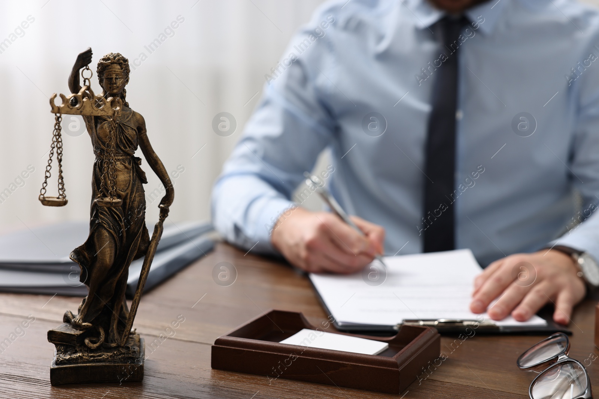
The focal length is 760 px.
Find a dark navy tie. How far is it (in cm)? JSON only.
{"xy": [442, 143], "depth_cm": 98.2}
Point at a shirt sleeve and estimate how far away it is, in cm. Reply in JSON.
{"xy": [276, 146], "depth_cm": 105.9}
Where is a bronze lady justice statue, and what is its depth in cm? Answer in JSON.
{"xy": [111, 221], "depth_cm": 52.0}
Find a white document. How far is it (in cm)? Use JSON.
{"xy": [409, 291], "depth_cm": 72.4}
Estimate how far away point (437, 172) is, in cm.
98.9
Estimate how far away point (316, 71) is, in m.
1.08
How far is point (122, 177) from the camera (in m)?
0.52
